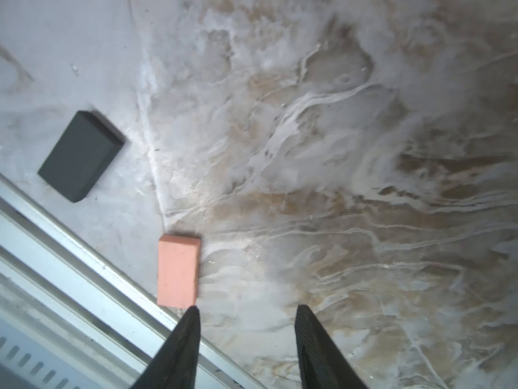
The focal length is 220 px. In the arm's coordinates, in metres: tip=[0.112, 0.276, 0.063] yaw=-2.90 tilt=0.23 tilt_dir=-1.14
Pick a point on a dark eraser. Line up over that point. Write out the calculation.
Dark eraser: pixel (86, 149)
Where the gripper would land: (254, 257)
Error right in the picture ≈ -0.092 m
Error up in the picture ≈ 0.064 m
Picture right, in the arm's axes = (cos(yaw), sin(yaw)) = (cos(-2.90), sin(-2.90)) = (-0.971, -0.239)
Picture up, in the arm's axes = (-sin(yaw), cos(yaw)) = (0.239, -0.971)
Move = error right * picture right + error up * picture up = -0.092 * (-0.971, -0.239) + 0.064 * (0.239, -0.971) = (0.105, -0.040) m
New position = tip + move = (0.112, 0.276) + (0.105, -0.040) = (0.217, 0.236) m
Length of the move = sqrt(0.105^2 + (-0.040)^2) = 0.112 m
Lined up before moving (within 0.02 m)? 0.112 >= 0.02, so no
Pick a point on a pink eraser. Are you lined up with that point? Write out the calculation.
Pink eraser: pixel (179, 249)
Where the gripper would land: (254, 257)
Error right in the picture ≈ -0.045 m
Error up in the picture ≈ 0.009 m
Picture right, in the arm's axes = (cos(yaw), sin(yaw)) = (cos(-2.90), sin(-2.90)) = (-0.971, -0.239)
Picture up, in the arm's axes = (-sin(yaw), cos(yaw)) = (0.239, -0.971)
Move = error right * picture right + error up * picture up = -0.045 * (-0.971, -0.239) + 0.009 * (0.239, -0.971) = (0.046, 0.002) m
New position = tip + move = (0.112, 0.276) + (0.046, 0.002) = (0.158, 0.278) m
Length of the move = sqrt(0.046^2 + 0.002^2) = 0.046 m
Lined up (within 0.02 m)? 0.046 >= 0.02, so no
